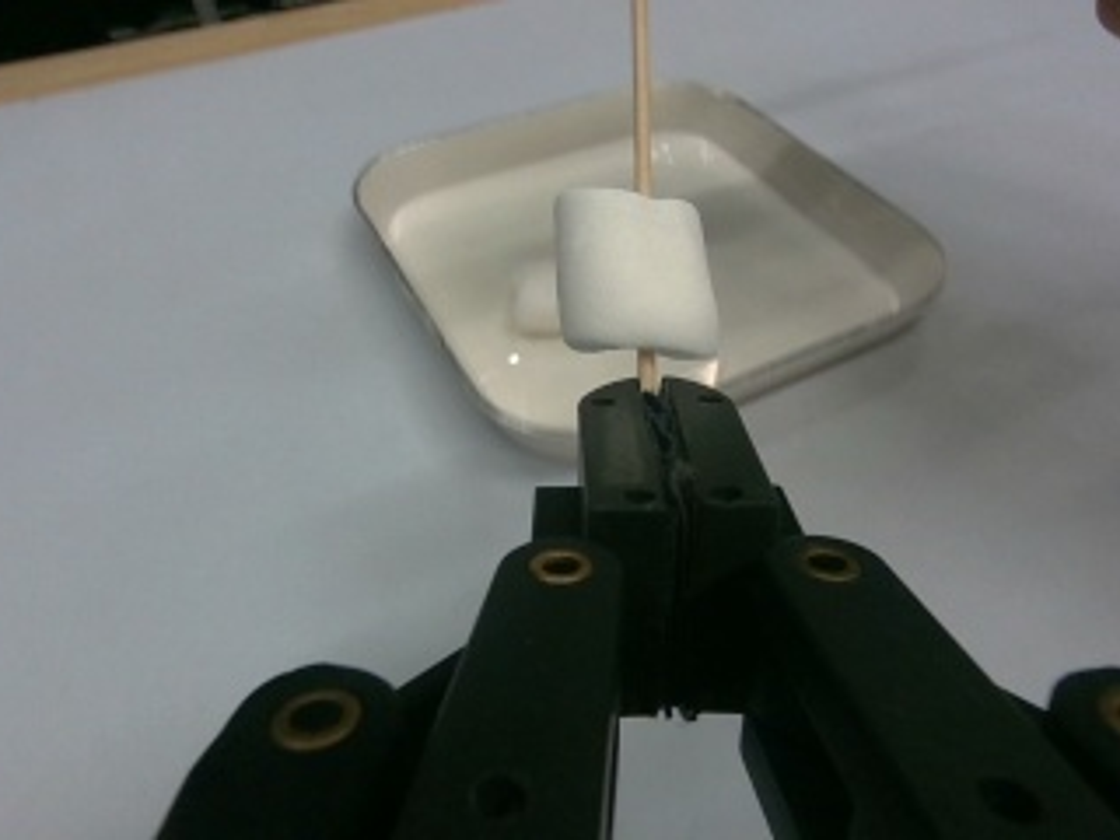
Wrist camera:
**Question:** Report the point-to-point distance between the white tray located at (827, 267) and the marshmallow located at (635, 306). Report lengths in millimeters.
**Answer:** ~152 millimetres

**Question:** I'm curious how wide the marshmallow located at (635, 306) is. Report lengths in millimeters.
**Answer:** ~25 millimetres

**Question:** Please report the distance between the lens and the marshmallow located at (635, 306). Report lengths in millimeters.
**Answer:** ~119 millimetres

